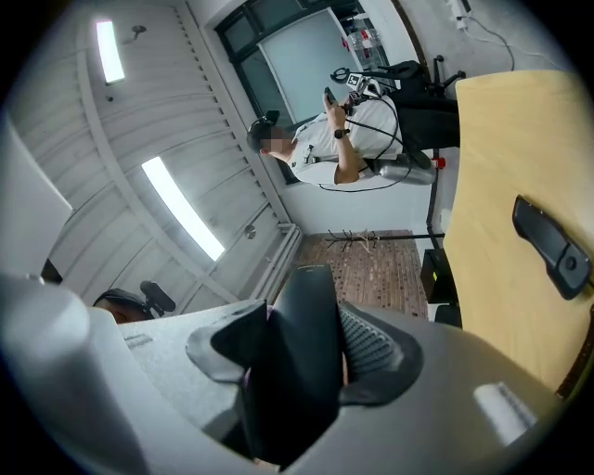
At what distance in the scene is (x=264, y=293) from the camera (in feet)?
6.28

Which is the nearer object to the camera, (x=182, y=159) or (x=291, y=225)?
(x=182, y=159)

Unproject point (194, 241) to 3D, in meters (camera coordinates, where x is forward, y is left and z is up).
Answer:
(1.160, 1.029, -0.088)

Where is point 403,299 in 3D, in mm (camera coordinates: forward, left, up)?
(1408, -1285, -834)

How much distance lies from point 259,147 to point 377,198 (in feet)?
6.58

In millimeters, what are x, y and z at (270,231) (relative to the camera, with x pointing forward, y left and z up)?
(2724, 593, 23)

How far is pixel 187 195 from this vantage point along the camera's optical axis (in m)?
1.38

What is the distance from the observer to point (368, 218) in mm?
2311

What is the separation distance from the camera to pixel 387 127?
1.501 ft

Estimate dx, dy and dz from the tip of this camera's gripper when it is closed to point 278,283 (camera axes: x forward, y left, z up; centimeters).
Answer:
(215.9, 35.8, -81.2)

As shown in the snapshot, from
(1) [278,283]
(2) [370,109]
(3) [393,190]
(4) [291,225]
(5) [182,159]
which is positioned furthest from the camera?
(4) [291,225]

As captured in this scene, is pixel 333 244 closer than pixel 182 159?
No

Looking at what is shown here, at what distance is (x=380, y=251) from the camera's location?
82.30 inches

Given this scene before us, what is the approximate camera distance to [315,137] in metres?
0.62

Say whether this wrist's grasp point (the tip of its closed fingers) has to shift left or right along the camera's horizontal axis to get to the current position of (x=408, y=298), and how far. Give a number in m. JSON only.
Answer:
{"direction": "right", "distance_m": 1.363}

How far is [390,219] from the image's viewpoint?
2.16 m

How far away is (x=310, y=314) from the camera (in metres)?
0.09

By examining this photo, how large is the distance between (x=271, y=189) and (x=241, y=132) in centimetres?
113.1

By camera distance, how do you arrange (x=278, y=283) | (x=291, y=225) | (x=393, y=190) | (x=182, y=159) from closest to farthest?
1. (x=182, y=159)
2. (x=393, y=190)
3. (x=278, y=283)
4. (x=291, y=225)

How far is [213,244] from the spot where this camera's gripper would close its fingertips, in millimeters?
1522

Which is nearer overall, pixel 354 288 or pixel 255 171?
pixel 354 288

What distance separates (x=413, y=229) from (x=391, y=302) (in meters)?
1.43

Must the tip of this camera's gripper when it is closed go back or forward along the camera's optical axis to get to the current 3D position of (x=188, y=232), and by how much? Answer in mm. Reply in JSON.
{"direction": "forward", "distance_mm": 996}

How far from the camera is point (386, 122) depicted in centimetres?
44.9

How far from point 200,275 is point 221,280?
46.4 centimetres

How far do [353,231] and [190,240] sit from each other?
264.4 centimetres

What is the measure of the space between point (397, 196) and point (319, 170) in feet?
6.26
